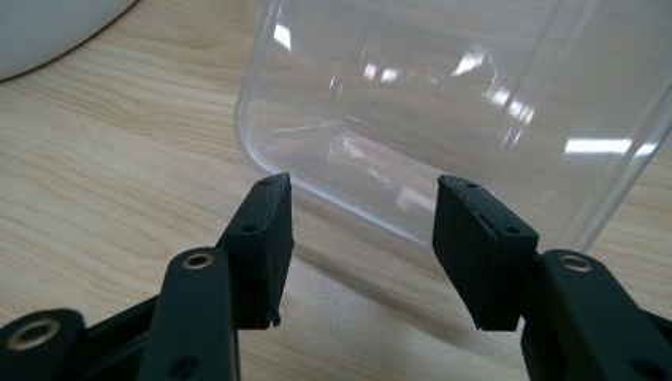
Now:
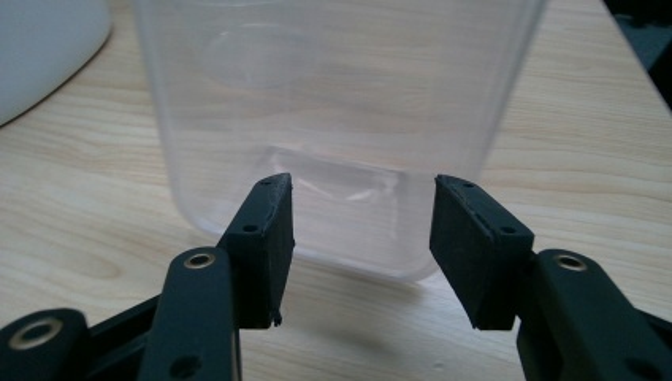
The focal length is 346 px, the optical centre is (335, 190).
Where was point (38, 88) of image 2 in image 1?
[75, 31]
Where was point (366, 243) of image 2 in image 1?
hidden
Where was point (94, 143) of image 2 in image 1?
[136, 100]
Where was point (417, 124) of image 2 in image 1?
[494, 118]
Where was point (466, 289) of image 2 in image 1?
on the gripper
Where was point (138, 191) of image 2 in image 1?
[187, 160]
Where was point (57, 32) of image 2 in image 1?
out of view
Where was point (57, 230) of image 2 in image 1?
[96, 196]
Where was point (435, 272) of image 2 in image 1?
hidden
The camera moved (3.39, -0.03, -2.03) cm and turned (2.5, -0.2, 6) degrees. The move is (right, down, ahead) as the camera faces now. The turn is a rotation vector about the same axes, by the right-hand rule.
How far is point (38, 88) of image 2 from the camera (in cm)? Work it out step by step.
Same point in image 1: (75, 31)
Lens distortion: small
Without the rotation = (75, 31) rotated by (-2.5, 0.2, -6) degrees = (67, 76)
Disparity in x = 67 − 38 = 29 px
Pixels from centre = 67 − 335 = -268 px
Depth = (focal length × move right − pixels from centre × move ahead) ÷ disparity = (346 × 3.39 − (-268) × (-2.03)) ÷ 29 = (1172.94 − 544.04) ÷ 29 = 628.9 ÷ 29 = 21.7 cm
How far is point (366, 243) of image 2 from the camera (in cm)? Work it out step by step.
Same point in image 1: hidden, so can't triangulate
Depth ≈ 15.9 cm
